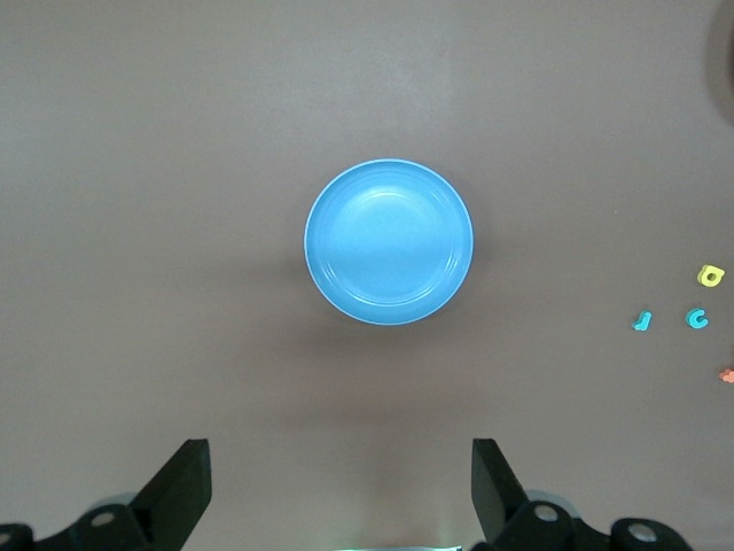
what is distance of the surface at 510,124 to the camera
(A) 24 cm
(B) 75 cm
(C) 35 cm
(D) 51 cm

D

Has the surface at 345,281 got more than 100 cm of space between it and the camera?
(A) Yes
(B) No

B

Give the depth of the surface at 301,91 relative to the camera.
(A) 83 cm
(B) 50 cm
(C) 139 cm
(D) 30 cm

B

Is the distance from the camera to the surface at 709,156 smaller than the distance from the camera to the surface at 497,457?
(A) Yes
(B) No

B

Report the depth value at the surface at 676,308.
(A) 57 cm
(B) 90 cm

A

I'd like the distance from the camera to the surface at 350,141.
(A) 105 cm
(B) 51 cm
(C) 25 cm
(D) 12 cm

B

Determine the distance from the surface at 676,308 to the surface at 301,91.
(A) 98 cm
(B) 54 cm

B

